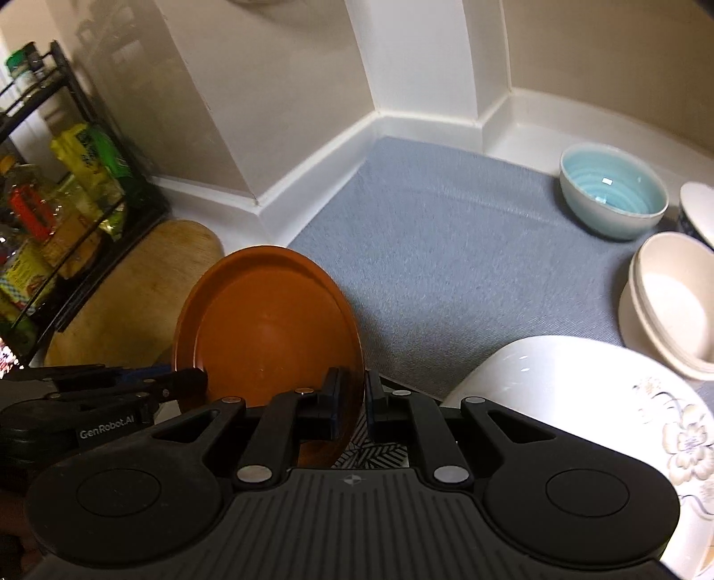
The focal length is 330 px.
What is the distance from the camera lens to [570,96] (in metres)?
0.320

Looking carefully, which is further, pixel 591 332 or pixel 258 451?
pixel 591 332

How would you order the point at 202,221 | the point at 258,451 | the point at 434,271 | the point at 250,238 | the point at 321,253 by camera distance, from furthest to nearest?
1. the point at 202,221
2. the point at 250,238
3. the point at 321,253
4. the point at 434,271
5. the point at 258,451

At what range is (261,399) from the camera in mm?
178

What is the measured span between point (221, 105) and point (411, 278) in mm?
234

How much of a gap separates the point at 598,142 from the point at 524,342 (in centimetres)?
37.3

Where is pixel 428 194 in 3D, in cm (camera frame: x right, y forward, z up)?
(7.6, 32.6, 11.2)

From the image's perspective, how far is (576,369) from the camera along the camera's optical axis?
0.161 metres

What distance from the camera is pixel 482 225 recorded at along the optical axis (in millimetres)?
288

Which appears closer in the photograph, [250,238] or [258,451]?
[258,451]

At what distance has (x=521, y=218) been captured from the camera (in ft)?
0.919

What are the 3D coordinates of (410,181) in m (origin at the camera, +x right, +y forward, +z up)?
(0.060, 0.342, 0.132)

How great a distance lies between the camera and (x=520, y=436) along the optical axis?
7.3 centimetres

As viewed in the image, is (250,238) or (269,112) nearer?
(269,112)

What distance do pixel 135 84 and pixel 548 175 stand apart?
495mm

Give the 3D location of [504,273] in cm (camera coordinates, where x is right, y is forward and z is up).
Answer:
(12.2, 25.3, 2.5)

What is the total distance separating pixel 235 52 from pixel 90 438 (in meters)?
0.317

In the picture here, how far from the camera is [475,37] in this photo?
0.842ft

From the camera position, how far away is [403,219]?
1.037 ft

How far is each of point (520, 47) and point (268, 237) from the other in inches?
16.63

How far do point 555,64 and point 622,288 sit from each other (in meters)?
0.322

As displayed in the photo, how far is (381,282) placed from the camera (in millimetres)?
280

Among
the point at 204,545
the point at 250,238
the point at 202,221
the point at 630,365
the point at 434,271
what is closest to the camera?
the point at 204,545
